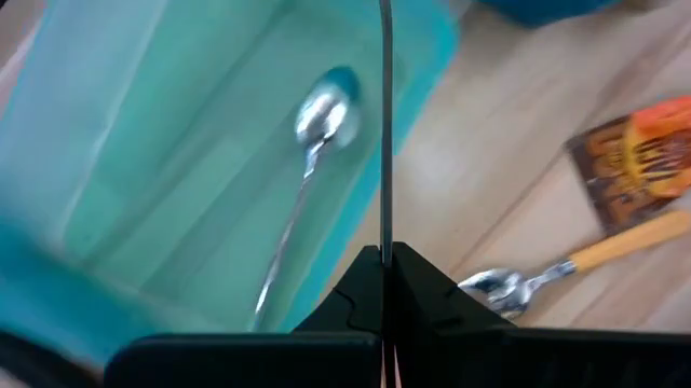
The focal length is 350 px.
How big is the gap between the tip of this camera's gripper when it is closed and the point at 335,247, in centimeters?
14.7

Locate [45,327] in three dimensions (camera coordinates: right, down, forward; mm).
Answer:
(-225, 97, 257)

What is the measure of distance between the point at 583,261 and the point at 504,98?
132 mm

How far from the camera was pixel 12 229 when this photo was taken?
24.7cm

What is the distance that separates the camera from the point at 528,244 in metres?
0.258

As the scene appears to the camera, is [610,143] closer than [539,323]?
Yes

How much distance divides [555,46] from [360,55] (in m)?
0.136

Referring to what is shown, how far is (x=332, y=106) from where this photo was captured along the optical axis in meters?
0.242

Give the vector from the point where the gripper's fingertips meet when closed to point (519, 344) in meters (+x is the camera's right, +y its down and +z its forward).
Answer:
(0.007, -0.004, -0.075)

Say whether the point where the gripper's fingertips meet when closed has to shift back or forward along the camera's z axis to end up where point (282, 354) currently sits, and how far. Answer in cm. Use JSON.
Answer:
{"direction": "back", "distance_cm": 7.5}

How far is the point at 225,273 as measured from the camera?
0.255 meters

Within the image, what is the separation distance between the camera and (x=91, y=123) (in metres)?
0.240

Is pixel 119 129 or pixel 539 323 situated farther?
pixel 539 323

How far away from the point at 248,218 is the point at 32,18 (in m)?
0.194

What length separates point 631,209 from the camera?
254 millimetres

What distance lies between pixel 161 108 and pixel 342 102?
0.411ft

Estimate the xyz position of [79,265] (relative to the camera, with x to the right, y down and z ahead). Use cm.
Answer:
(-19.5, 5.0, 25.1)

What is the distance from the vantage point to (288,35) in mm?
236

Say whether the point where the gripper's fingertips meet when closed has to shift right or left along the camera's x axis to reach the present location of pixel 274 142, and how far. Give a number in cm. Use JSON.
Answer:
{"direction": "left", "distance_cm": 6.2}

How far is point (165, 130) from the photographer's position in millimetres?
241

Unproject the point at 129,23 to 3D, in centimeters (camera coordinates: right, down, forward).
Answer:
(-14.7, -11.7, 23.2)

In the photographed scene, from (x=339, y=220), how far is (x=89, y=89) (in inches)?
7.65

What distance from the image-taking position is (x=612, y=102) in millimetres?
246

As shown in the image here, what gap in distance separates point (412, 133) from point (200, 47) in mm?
157
